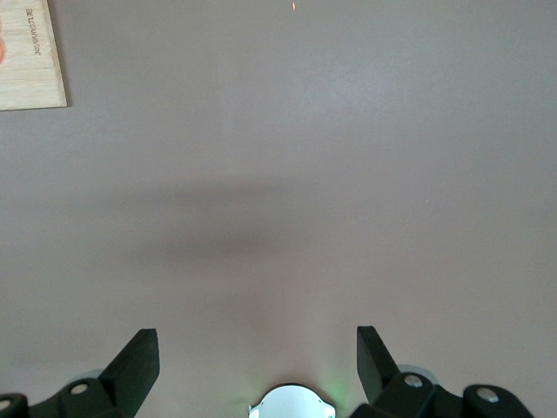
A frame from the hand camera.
Ranking the surface at (492, 48) and the surface at (60, 291) by distance from the camera, which comes out farther?
=> The surface at (60, 291).
How far is the surface at (60, 291) from the surface at (495, 278), in cm?
=> 88.5 cm.
Estimate how far from the lens the surface at (243, 255) is. Measure in cm.
=> 66.5 cm.
How far do you reckon the surface at (377, 221) is from the surface at (233, 243), in cm?
=> 28.0 cm.
Measure the surface at (243, 255) to the surface at (390, 84), straight line. Measure in cm.
=> 41.5 cm.
How far does the camera sit from the surface at (390, 84), in cm?
=> 58.4 cm.
How far away from the viewer does the surface at (377, 221) sit, in cm?
=> 64.2 cm.
Depth to the surface at (495, 278), please. Measure in cm.
=> 65.9 cm.
